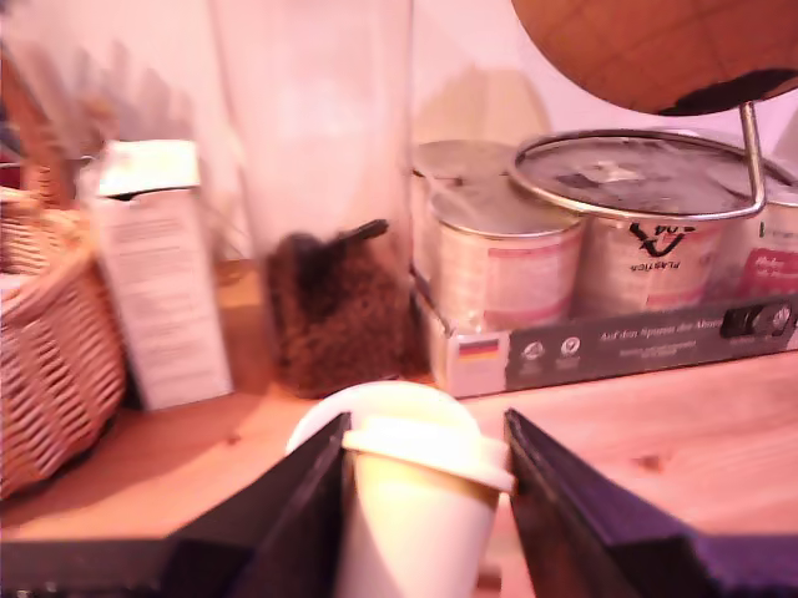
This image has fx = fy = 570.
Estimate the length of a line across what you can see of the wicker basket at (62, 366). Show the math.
Real size: about 15.5 cm
Edges: (62, 212), (62, 465)
Size in the image = 465 - 212 = 253 px
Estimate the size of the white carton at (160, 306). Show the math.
Real size: about 17.4 cm
Edges: (135, 143), (175, 405)
Size in the image = sqrt((175 - 135)^2 + (405 - 143)^2) = 265 px
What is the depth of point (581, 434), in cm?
35.2
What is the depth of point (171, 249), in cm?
32.3
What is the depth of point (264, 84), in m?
0.29
